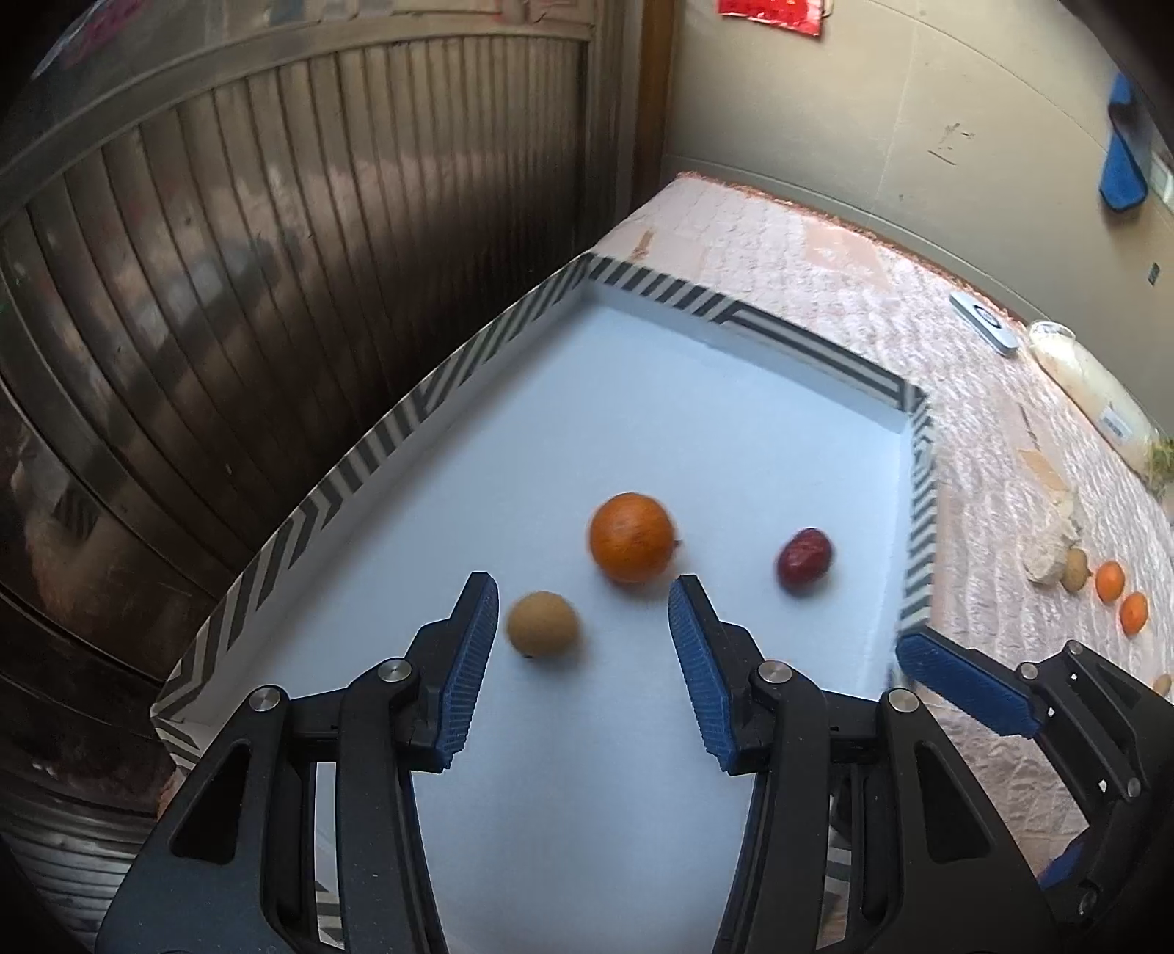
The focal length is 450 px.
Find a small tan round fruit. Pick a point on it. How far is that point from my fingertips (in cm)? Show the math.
Where the fingertips would meet: pixel (579, 597), depth ~ 13.1 cm
Small tan round fruit: pixel (544, 624), depth ~ 13.9 cm
Ahead = object depth - fingertip depth = 13.9 - 13.1 = 0.8 cm
Right of the fingertips ~ -1.1 cm
Down from the fingertips ~ 1.1 cm
Straight-line distance = sqrt(ahead**2 + right**2 + down**2) = sqrt(0.8**2 + (-1.1)**2 + 1.1**2) = 1.7 cm
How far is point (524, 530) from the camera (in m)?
0.182
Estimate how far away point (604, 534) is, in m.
0.152
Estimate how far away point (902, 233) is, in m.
0.534
